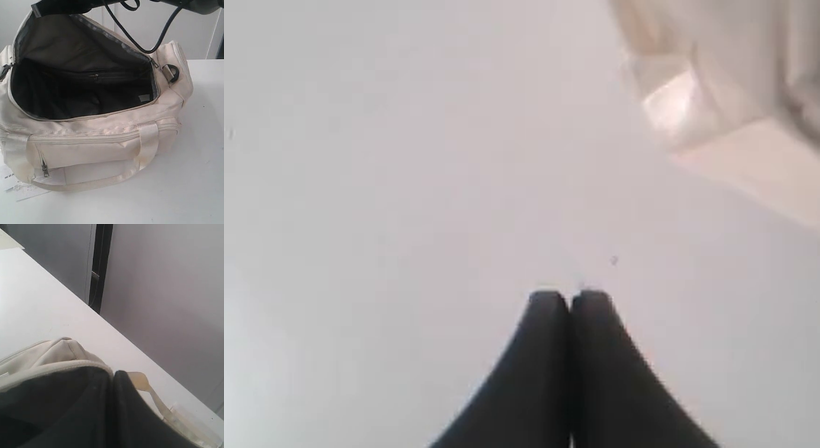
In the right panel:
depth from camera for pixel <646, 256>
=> approximately 31.5 centimetres
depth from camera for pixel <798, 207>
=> approximately 28.6 centimetres
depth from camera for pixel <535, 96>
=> approximately 35.8 centimetres
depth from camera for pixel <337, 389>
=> approximately 37.1 centimetres
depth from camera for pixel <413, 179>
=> approximately 37.9 centimetres
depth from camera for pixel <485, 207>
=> approximately 35.7 centimetres
